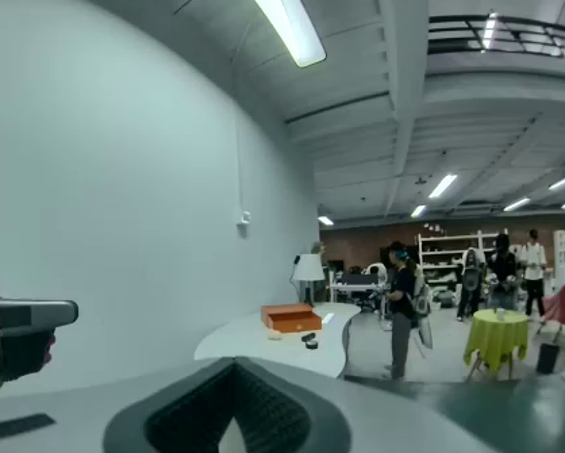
Is the spot at (122, 252) located more distant from the camera compared to the spot at (302, 83)? (yes/no)
No.
How much farther than the spot at (215, 337) is the spot at (334, 99) from the camera? Answer in metres.
1.19
From this vantage point, how far off is the spot at (425, 227)? Answer in metres.
5.01
Please identify which of the spot at (418, 256) and the spot at (254, 308) is nearest the camera.
spot at (254, 308)
I need the actual distance from the spot at (122, 252) to the spot at (302, 83), not the on-screen one. Answer in metres.
1.94
